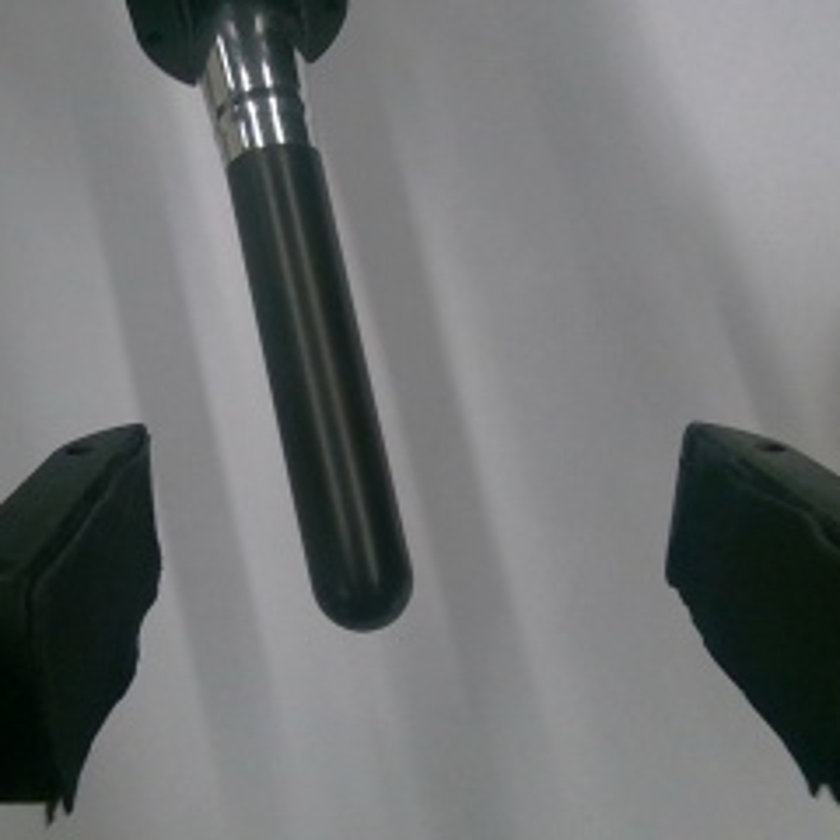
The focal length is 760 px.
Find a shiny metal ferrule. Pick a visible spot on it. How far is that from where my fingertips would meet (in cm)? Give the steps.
Where the fingertips would meet: pixel (405, 464), depth ≈ 11.2 cm
Shiny metal ferrule: pixel (250, 78), depth ≈ 12.5 cm
Forward = object depth − fingertip depth = 12.5 − 11.2 = 1.3 cm
Right of the fingertips ≈ -2.5 cm
Down from the fingertips ≈ -6.3 cm
Total distance = √(forward² + right² + down²) = √(1.3² + (-2.5)² + (-6.3)²) = 6.9 cm
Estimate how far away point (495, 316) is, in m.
0.213
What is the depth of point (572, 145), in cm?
22.1
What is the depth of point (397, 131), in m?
0.222
